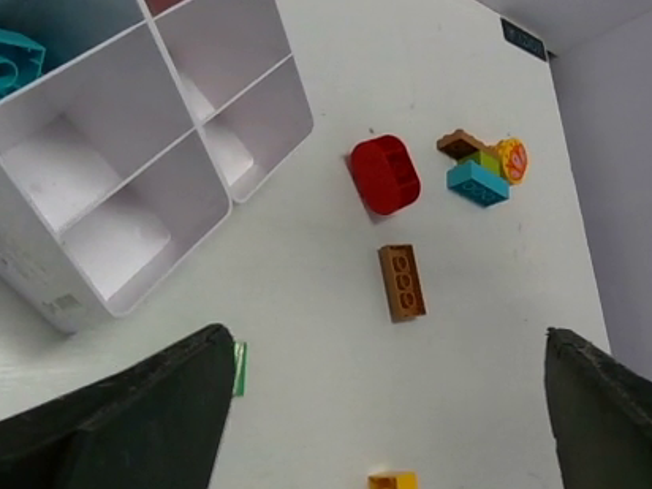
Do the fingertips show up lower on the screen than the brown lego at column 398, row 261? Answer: Yes.
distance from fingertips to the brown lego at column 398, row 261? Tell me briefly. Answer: Roughly 387 millimeters.
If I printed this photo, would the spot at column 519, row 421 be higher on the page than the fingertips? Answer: No.
